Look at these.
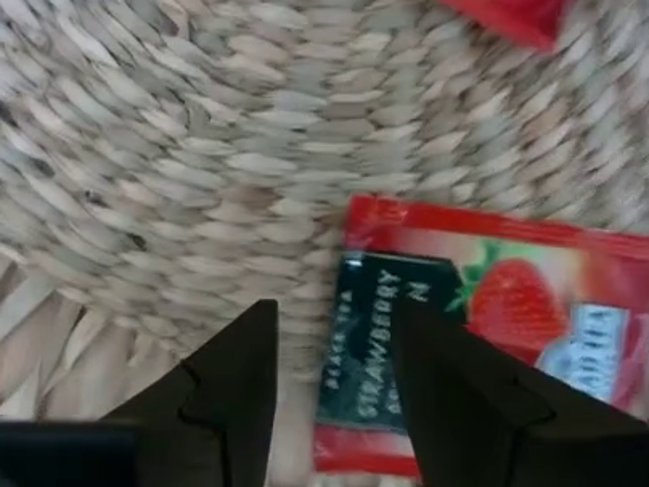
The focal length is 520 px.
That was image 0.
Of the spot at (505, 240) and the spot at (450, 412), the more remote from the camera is the spot at (505, 240).
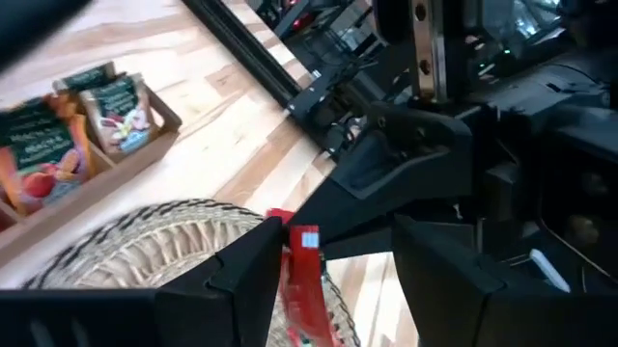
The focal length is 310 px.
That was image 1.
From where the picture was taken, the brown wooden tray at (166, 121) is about 327 millimeters away.
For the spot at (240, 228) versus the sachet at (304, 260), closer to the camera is the sachet at (304, 260).
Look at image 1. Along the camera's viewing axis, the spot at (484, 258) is 73 millimeters out.
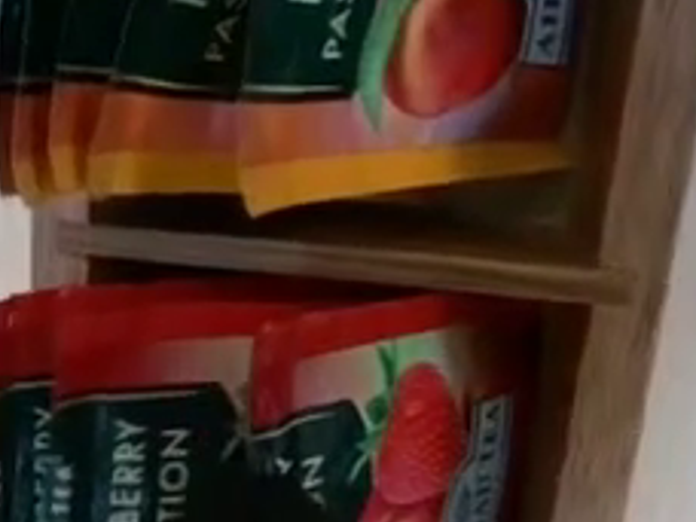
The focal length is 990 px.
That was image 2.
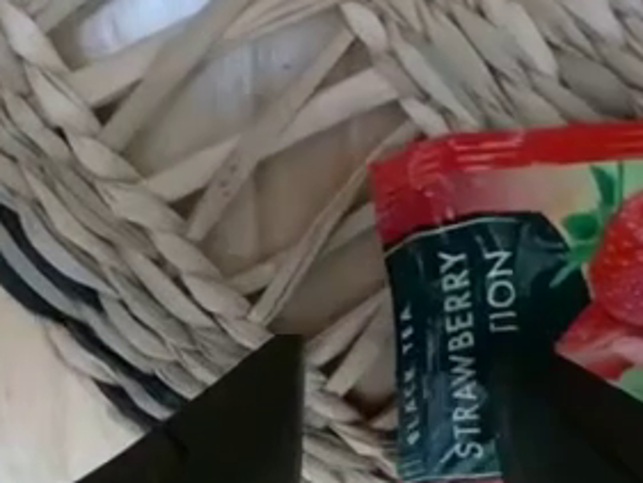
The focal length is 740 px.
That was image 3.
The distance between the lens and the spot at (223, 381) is 87 millimeters.
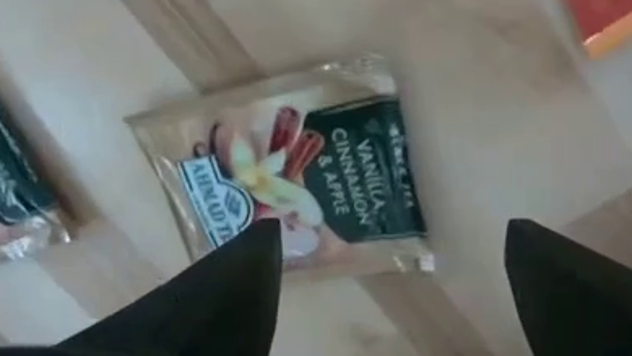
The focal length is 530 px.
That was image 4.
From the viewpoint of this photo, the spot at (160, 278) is 182 millimeters away.
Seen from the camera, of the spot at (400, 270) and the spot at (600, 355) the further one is the spot at (400, 270).
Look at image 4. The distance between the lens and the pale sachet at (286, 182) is 157 millimeters.
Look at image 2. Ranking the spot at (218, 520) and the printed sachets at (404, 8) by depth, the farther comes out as the printed sachets at (404, 8).
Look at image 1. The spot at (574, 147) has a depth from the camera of 116 millimeters.
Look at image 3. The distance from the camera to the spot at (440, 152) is 94 millimeters.
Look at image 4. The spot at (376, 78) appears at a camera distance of 139 millimeters.
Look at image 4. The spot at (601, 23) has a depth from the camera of 121 millimeters.
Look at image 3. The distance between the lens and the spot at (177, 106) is 99 millimeters.
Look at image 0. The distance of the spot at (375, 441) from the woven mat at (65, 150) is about 103 millimeters.
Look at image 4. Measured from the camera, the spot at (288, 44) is 140 millimeters away.
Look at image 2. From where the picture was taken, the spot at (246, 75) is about 108 millimeters away.
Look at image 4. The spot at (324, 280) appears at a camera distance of 170 millimeters.
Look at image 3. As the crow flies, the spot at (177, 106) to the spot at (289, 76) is 16 millimeters.
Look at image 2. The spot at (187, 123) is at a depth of 108 millimeters.
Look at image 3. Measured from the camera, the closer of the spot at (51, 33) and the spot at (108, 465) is the spot at (108, 465).
